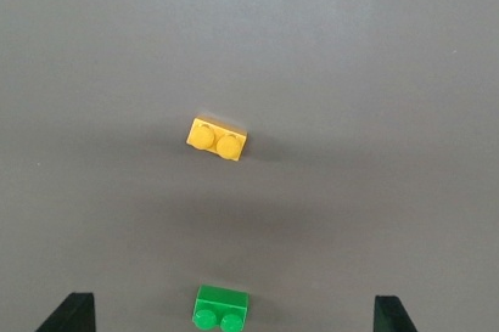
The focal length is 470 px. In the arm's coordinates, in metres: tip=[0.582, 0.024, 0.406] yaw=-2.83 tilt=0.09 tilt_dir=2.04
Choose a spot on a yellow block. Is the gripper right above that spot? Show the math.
Yellow block: at (212, 136)
Going straight down, the gripper lands at: (253, 117)
Error right in the picture: about -0.045 m
Error up in the picture: about -0.013 m
Picture right, in the arm's axes = (cos(yaw), sin(yaw)) = (cos(-2.83), sin(-2.83)) = (-0.952, -0.307)
Picture up, in the arm's axes = (-sin(yaw), cos(yaw)) = (0.307, -0.952)
Move = error right * picture right + error up * picture up = -0.045 * (-0.952, -0.307) + (-0.013) * (0.307, -0.952) = (0.039, 0.026) m
Target = tip + move = (0.582, 0.024) + (0.039, 0.026) = (0.621, 0.050) m
Length of the move = sqrt(0.039^2 + 0.026^2) = 0.047 m
Lined up (within 0.02 m)? 0.047 >= 0.02, so no
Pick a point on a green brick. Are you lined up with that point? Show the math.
Green brick: at (220, 307)
Going straight down, the gripper lands at: (253, 117)
Error right in the picture: about -0.044 m
Error up in the picture: about -0.224 m
Picture right, in the arm's axes = (cos(yaw), sin(yaw)) = (cos(-2.83), sin(-2.83)) = (-0.952, -0.307)
Picture up, in the arm's axes = (-sin(yaw), cos(yaw)) = (0.307, -0.952)
Move = error right * picture right + error up * picture up = -0.044 * (-0.952, -0.307) + (-0.224) * (0.307, -0.952) = (-0.027, 0.227) m
Target = tip + move = (0.582, 0.024) + (-0.027, 0.227) = (0.555, 0.251) m
Length of the move = sqrt((-0.027)^2 + 0.227^2) = 0.229 m
Lined up (within 0.02 m)? 0.229 >= 0.02, so no
